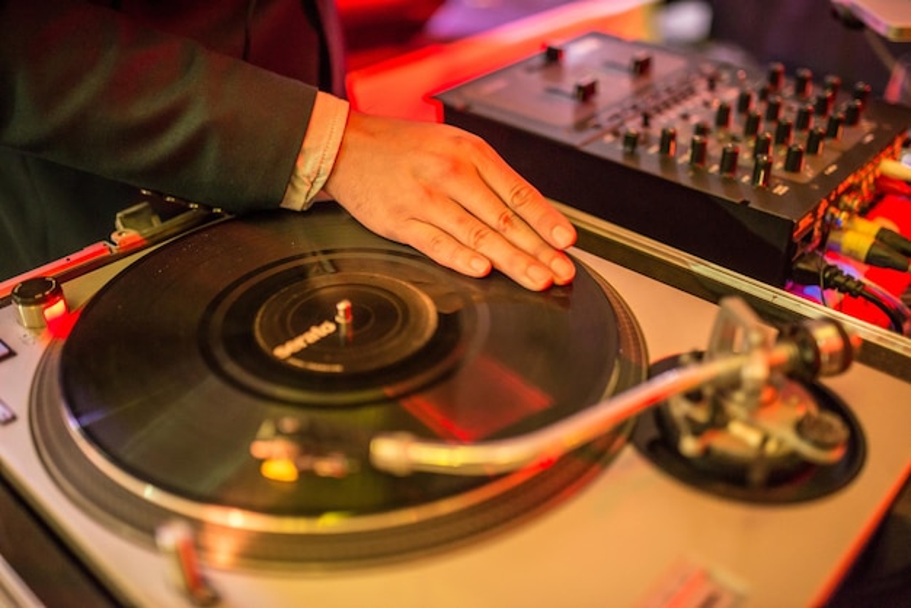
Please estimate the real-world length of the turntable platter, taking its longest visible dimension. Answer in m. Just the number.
0.318
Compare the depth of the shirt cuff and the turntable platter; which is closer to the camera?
turntable platter
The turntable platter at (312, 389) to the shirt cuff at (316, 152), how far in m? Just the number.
0.217
